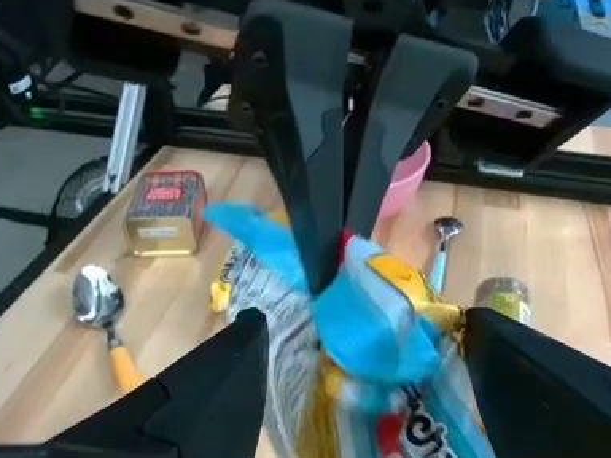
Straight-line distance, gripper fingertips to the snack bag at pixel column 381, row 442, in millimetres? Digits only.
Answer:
24
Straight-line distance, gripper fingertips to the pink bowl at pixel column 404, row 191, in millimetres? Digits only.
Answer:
405
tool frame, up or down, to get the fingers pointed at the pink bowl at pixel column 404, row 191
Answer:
down
